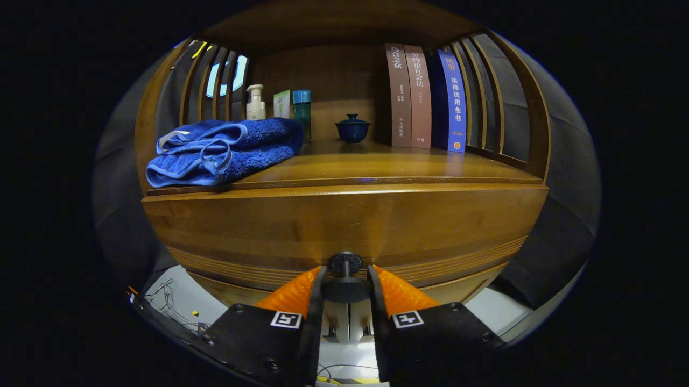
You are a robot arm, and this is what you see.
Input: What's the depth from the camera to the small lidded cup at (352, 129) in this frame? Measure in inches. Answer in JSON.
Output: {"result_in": 12.2}
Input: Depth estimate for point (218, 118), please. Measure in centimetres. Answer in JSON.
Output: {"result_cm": 25.3}
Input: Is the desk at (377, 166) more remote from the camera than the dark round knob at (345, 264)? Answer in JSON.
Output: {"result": true}
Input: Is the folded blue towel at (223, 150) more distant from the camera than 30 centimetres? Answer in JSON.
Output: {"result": false}
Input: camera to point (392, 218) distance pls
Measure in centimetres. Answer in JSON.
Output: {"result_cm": 11.3}
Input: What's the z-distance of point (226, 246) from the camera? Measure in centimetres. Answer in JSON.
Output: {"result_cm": 11.9}
